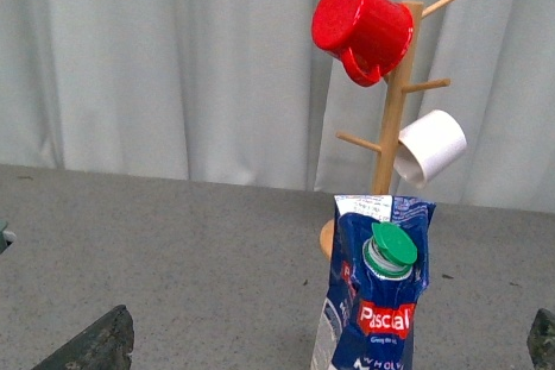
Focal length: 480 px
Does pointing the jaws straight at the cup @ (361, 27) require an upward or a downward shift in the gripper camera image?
up

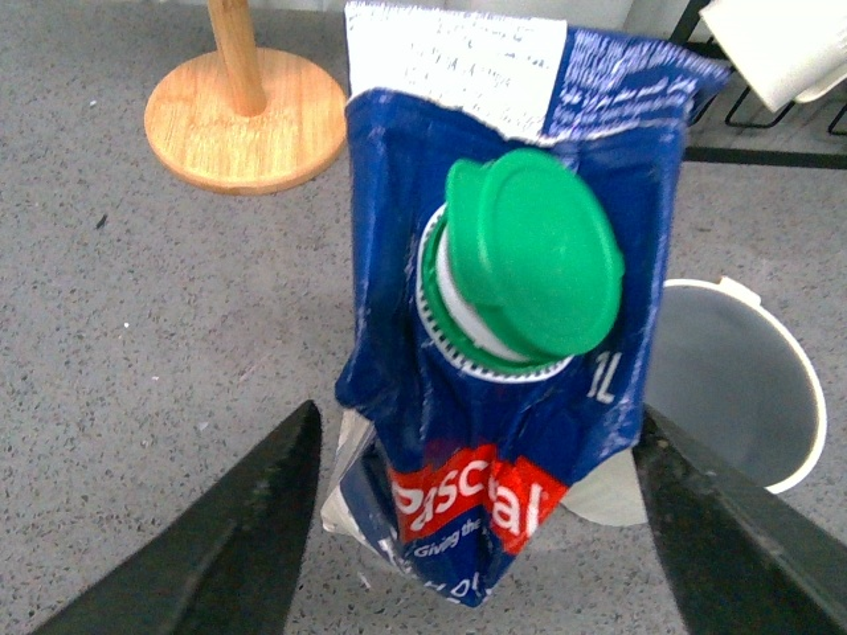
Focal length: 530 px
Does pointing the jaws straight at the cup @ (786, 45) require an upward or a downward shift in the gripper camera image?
up

